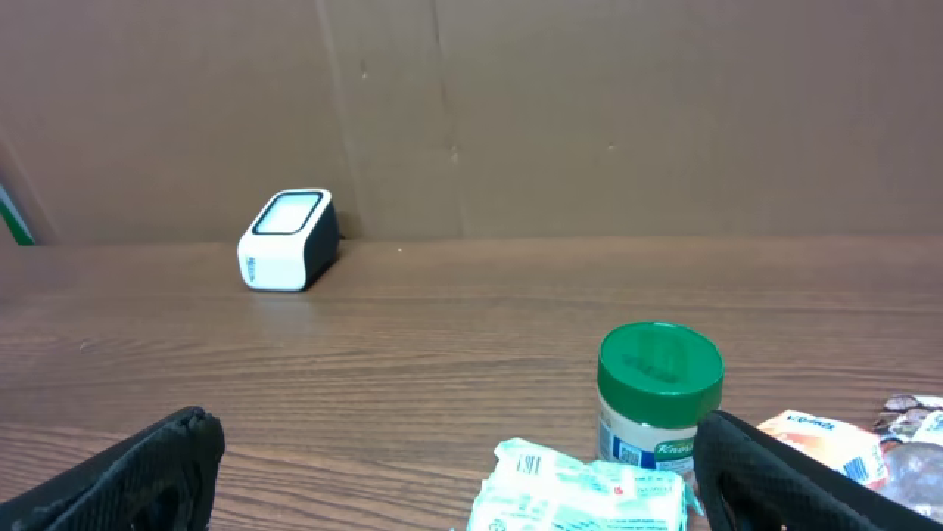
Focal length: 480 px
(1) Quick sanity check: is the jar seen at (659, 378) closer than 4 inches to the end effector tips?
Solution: no
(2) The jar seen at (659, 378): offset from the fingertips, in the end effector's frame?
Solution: right by 3.9 inches; down by 3.4 inches; forward by 5.1 inches
